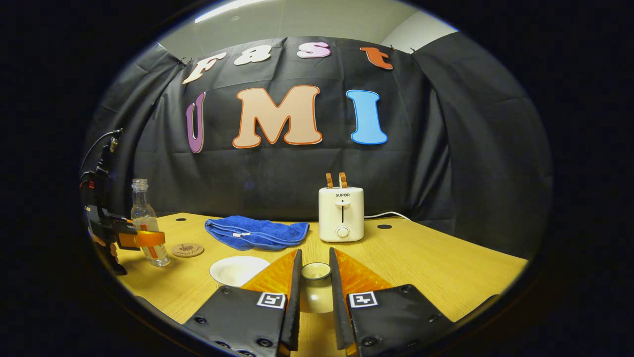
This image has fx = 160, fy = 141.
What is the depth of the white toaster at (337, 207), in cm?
47.3
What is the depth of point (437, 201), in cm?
63.8
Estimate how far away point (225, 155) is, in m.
0.637
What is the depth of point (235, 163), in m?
0.650
